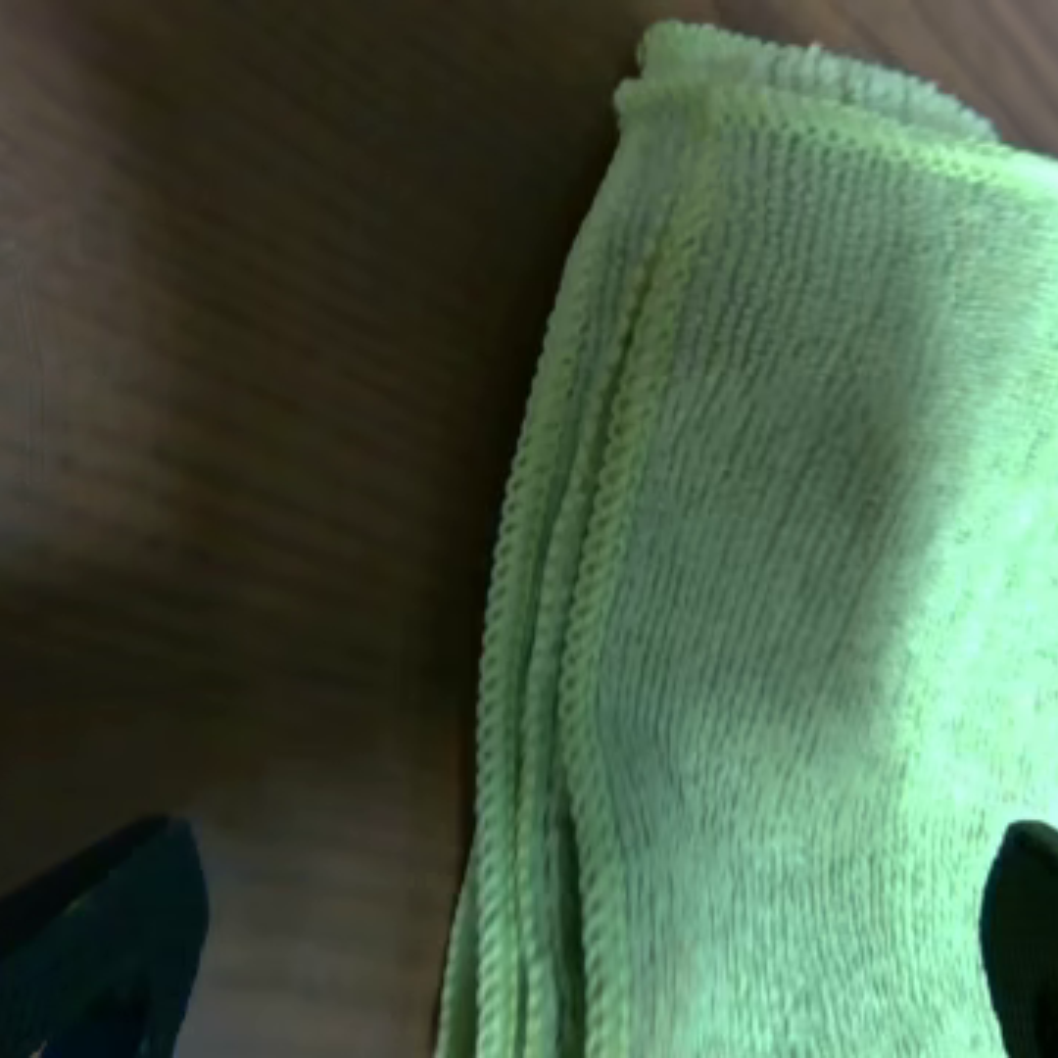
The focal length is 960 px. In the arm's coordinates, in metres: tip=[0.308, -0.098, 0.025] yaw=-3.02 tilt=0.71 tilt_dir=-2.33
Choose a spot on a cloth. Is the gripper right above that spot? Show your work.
Cloth: at (909, 504)
Going straight down, the gripper lands at: (427, 780)
Offset right in the image ≈ 0.070 m
Offset up in the image ≈ 0.037 m
Image right, in the arm's axes = (cos(yaw), sin(yaw)) = (cos(-3.02), sin(-3.02)) = (-0.993, -0.121)
Image up, in the arm's axes = (-sin(yaw), cos(yaw)) = (0.121, -0.993)
Move = offset right × image right + offset up × image up = 0.070 × (-0.993, -0.121) + 0.037 × (0.121, -0.993) = (-0.065, -0.045) m
Target = tip + move = (0.308, -0.098) + (-0.065, -0.045) = (0.243, -0.143) m
Length of the move = √((-0.065)² + (-0.045)²) = 0.079 m
Lined up (within 0.02 m)? 0.079 ≥ 0.02, so no
